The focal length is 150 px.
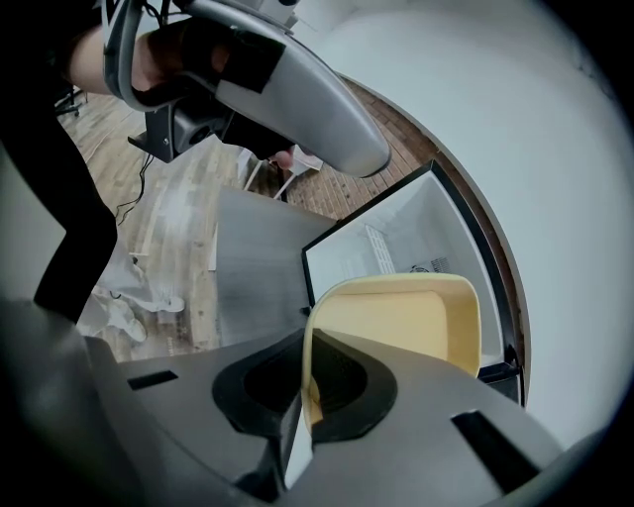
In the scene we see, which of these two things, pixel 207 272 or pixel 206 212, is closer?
pixel 207 272

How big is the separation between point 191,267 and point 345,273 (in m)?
1.06

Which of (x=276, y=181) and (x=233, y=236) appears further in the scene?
(x=276, y=181)

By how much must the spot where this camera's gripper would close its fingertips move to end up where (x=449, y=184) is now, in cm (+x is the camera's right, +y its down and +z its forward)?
(26.6, -18.6, 11.3)

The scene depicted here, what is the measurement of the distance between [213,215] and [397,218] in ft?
4.49

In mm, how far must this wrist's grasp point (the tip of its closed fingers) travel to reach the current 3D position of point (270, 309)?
339

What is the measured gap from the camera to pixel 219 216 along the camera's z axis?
40.6 centimetres

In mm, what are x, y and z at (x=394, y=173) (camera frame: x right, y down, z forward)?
(486, -491, 805)

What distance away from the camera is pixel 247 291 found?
38.1cm

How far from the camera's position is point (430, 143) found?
0.62 meters

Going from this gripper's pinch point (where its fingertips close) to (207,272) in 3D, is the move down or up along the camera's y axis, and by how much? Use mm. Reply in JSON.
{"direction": "down", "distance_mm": 95}

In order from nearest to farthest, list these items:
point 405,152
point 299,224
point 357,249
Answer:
point 357,249 < point 299,224 < point 405,152

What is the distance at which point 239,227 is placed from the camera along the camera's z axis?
17.37 inches

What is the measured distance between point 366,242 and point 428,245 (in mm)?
213

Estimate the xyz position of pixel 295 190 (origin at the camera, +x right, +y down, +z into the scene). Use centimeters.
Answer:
(-23.8, -71.1, 162.7)

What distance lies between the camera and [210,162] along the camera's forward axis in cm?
126.5

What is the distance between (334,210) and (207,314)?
1208 millimetres

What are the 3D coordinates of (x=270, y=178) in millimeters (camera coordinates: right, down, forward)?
(-577, -937, 1736)

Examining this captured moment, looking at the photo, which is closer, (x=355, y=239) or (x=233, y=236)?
(x=233, y=236)

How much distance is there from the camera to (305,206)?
4.774 feet

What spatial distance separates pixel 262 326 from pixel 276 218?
38.3cm

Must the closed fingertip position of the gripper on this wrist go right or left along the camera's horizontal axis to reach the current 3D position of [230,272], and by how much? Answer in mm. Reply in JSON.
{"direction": "left", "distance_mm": 227}

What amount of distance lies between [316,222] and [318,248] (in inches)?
9.61

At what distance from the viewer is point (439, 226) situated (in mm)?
385

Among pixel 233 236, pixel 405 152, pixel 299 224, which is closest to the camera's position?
pixel 233 236

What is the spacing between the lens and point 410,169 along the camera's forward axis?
72.8 cm

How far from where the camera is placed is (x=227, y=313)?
1.069ft
